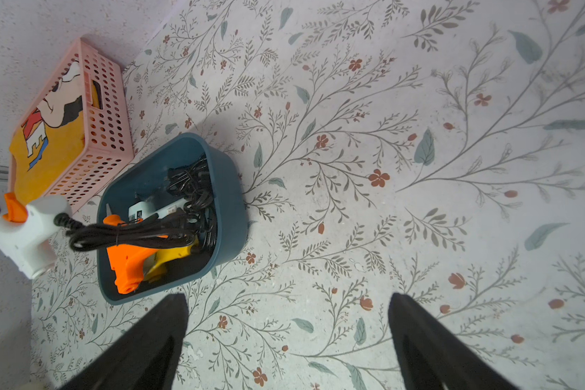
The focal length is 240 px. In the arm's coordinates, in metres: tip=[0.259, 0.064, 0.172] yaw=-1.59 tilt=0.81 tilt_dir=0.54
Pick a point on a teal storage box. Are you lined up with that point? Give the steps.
Teal storage box: at (143, 181)
Where the gripper would land if it went straight down: (368, 259)
Error right in the image ≈ -0.325 m
Error up in the image ≈ 0.092 m
Image right, in the arm's axes = (cos(yaw), sin(yaw)) = (cos(-1.59), sin(-1.59)) = (-0.019, -1.000)
Image up, in the arm's axes = (-sin(yaw), cos(yaw)) = (1.000, -0.019)
Move = error right × image right + error up × image up = -0.325 × (-0.019, -1.000) + 0.092 × (1.000, -0.019) = (0.098, 0.323) m
Goal = tip + move = (0.259, 0.064) + (0.098, 0.323) = (0.357, 0.387) m
Distance to move = √(0.098² + 0.323²) = 0.338 m
Lined up (within 0.02 m)? 0.338 ≥ 0.02, so no
